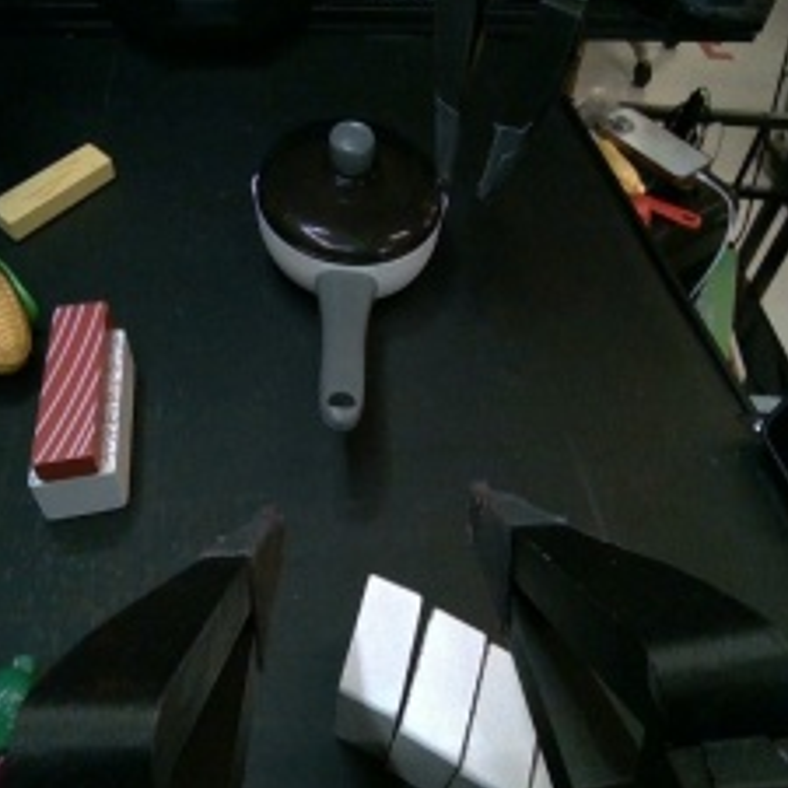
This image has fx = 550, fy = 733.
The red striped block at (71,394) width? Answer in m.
It measures about 0.026 meters.
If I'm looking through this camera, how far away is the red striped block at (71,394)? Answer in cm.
That's 23.5 centimeters.
